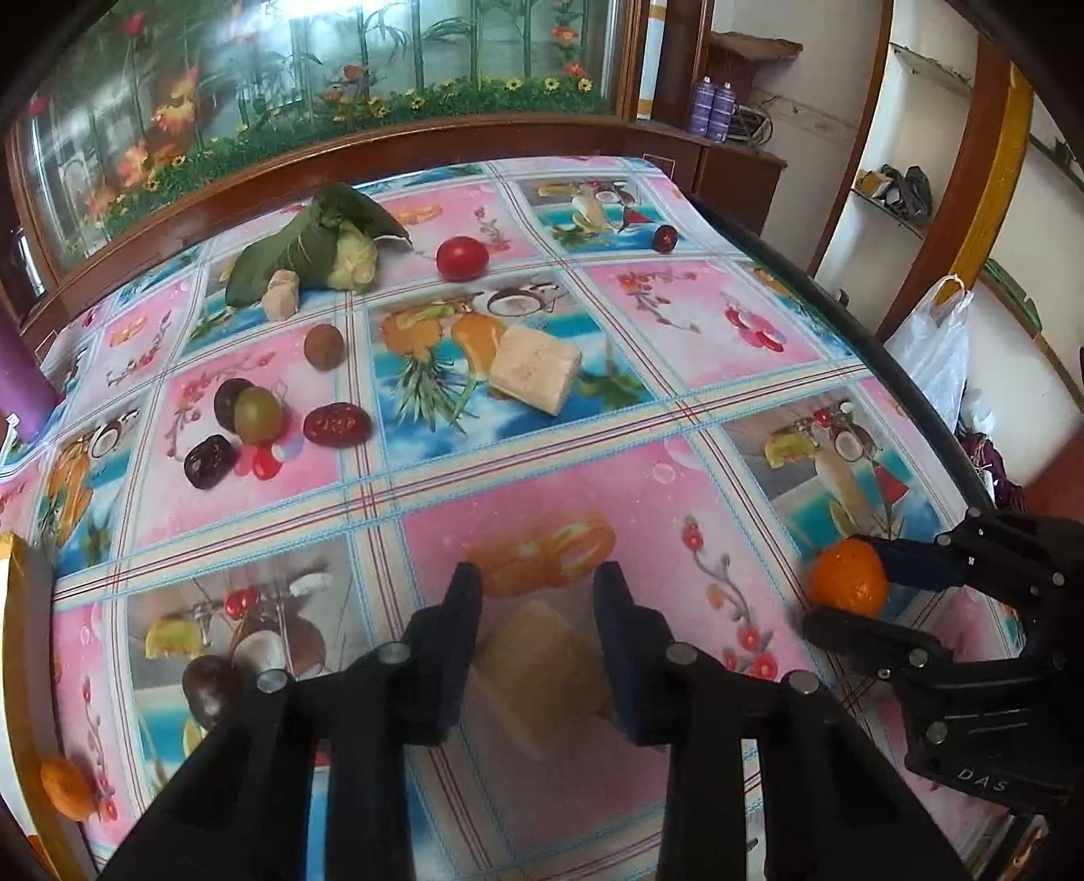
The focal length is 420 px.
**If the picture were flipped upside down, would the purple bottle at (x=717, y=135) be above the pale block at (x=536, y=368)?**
No

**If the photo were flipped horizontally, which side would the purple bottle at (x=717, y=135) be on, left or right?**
Left

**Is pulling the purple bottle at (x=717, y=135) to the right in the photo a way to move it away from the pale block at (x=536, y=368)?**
Yes

